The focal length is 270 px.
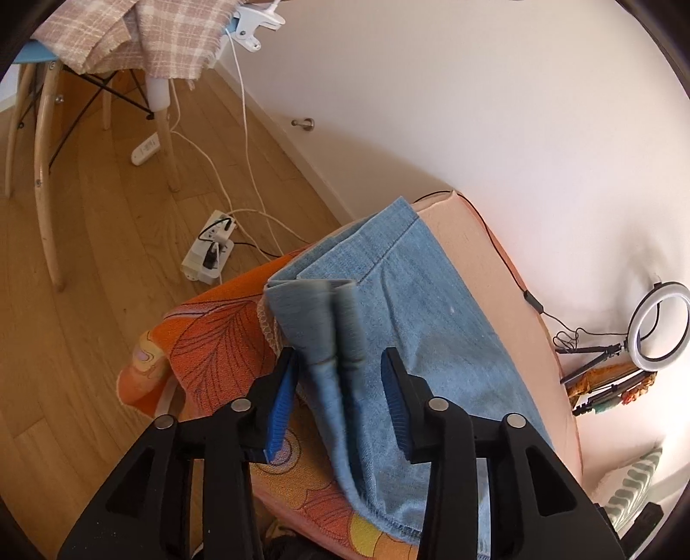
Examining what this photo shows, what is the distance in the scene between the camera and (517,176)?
43.4 cm

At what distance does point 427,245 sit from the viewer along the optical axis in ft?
0.766

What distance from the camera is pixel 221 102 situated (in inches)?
27.60

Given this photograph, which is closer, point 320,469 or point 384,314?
point 320,469

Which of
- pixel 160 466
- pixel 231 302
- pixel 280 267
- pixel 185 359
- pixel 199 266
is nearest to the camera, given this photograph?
pixel 160 466

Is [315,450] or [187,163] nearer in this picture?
[315,450]

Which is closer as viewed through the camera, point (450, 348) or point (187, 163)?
point (450, 348)

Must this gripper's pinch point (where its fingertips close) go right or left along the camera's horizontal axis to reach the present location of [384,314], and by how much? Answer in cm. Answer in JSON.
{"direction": "right", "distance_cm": 2.6}

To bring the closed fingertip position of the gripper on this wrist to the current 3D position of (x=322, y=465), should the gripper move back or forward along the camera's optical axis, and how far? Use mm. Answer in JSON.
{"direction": "back", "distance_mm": 28}

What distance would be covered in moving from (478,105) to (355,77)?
1.078 ft

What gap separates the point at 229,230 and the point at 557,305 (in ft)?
2.326

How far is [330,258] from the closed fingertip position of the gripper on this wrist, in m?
0.056

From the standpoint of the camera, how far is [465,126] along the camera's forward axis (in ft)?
1.491

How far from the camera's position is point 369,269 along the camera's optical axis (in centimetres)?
17.0

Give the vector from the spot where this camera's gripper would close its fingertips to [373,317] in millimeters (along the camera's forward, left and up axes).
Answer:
(21, -19, 16)

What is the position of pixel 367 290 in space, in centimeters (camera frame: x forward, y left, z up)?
(16.0, -1.6, -0.4)

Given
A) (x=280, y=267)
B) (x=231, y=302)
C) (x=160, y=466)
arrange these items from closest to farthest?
1. (x=160, y=466)
2. (x=231, y=302)
3. (x=280, y=267)

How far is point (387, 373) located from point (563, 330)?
64.3 cm

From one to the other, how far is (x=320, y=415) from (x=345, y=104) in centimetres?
73.0

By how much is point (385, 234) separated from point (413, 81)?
0.527 metres

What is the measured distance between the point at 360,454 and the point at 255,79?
3.556ft

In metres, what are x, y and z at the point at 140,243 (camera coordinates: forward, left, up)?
(0.387, 0.378, 0.077)

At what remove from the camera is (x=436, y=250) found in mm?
238

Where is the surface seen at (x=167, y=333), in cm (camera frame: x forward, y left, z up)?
(9.7, 7.8, -2.2)

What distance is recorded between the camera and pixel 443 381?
0.158m

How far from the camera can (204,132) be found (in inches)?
23.52

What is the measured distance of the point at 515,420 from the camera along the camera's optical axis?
60mm
